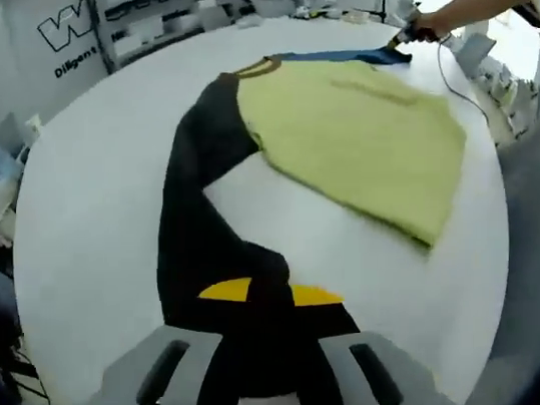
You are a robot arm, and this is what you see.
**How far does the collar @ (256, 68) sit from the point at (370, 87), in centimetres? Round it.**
about 21 centimetres

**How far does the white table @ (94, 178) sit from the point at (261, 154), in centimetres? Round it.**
about 22 centimetres

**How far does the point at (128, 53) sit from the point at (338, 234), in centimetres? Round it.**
about 211 centimetres

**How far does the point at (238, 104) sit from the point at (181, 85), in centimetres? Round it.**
about 18 centimetres

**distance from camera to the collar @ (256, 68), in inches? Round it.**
about 13 inches

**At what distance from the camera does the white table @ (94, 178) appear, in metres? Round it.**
about 0.21 metres

